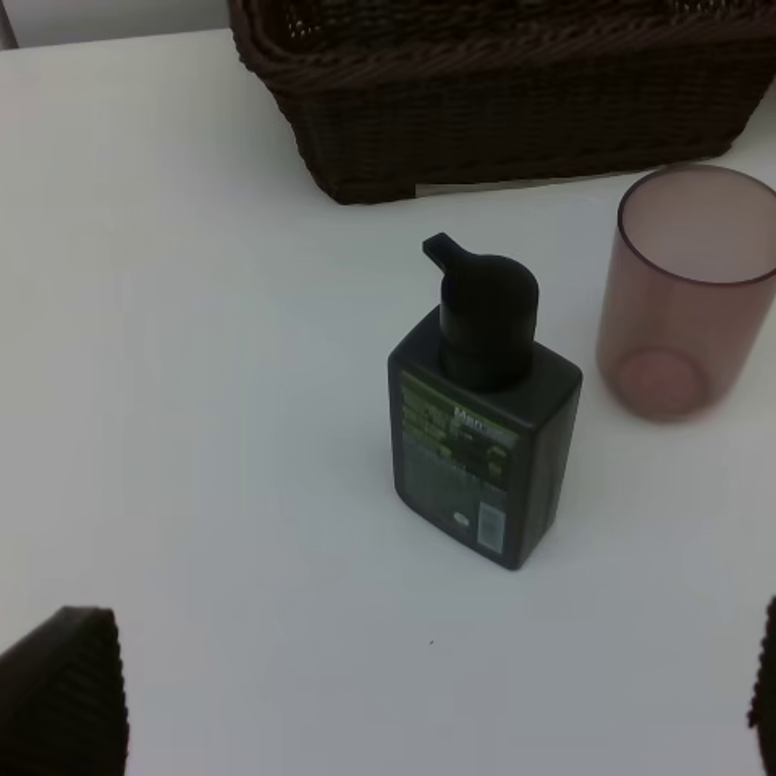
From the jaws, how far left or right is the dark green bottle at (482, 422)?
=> right by 22mm
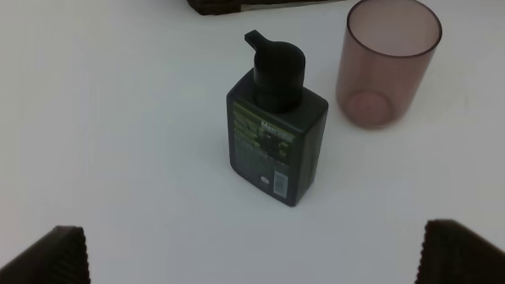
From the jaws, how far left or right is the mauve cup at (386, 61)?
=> right by 102mm
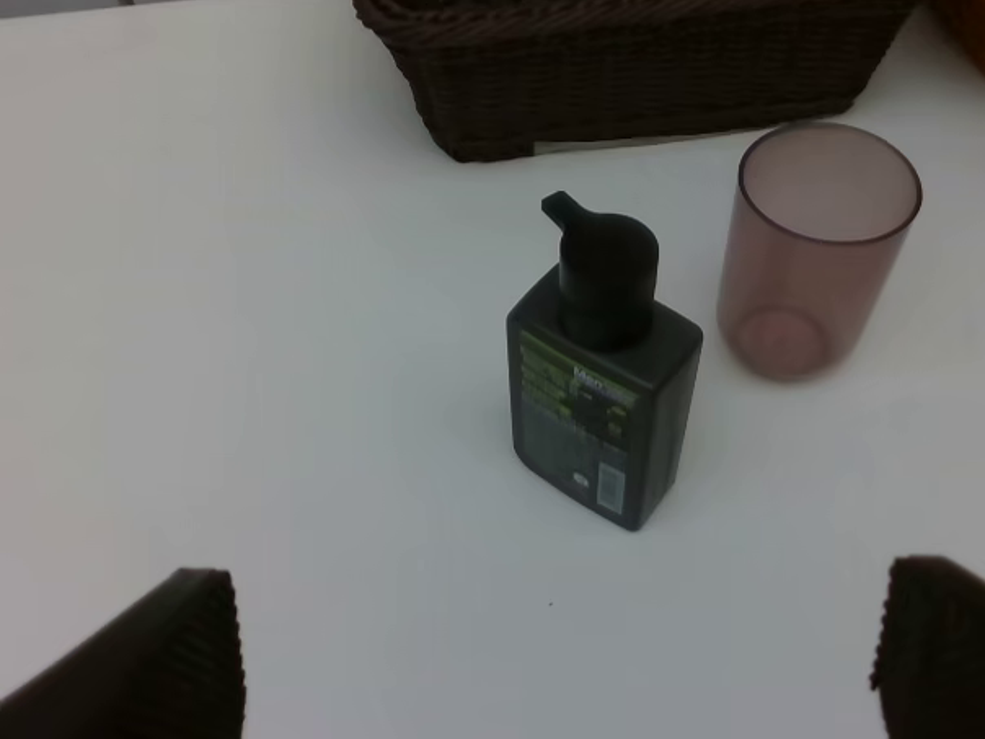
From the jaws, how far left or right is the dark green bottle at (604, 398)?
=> right by 23mm
